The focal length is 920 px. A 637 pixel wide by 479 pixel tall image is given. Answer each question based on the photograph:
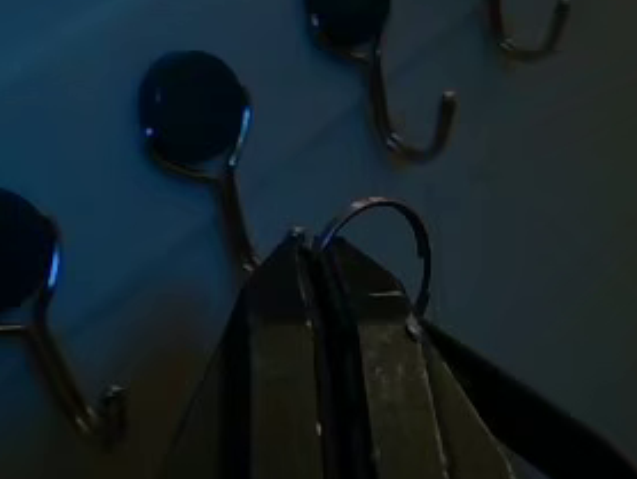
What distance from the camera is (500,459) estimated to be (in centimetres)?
8.0

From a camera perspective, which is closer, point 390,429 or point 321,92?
point 390,429

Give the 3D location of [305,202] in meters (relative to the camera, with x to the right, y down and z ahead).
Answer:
(-0.003, -0.007, 0.169)

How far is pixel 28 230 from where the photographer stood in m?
0.128

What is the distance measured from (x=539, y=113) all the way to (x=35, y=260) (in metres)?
0.131

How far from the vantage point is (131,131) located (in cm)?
14.3

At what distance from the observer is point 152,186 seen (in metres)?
0.146

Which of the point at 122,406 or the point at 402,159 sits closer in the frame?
the point at 122,406

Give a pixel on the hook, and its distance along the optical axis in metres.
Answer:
(234, 223), 0.156 metres

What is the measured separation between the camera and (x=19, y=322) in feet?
0.428

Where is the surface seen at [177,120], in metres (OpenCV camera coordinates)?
(-0.023, -0.019, 0.146)

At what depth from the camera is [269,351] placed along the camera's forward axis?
0.289ft

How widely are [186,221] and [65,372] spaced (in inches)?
1.24

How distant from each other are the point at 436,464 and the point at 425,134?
12.1 centimetres

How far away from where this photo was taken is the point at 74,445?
0.455 feet

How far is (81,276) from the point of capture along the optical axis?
0.452ft

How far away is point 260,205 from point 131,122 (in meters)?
0.030

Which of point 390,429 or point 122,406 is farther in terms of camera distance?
point 122,406
